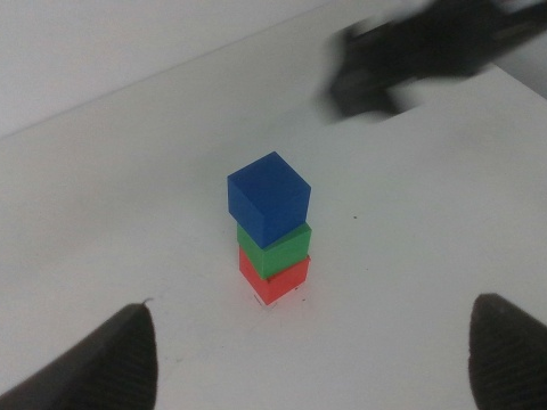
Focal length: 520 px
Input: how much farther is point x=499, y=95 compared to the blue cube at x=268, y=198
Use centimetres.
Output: about 32.3 cm
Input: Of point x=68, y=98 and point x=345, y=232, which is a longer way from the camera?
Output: point x=68, y=98
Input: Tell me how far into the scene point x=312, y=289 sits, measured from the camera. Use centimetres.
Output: about 54.7 cm
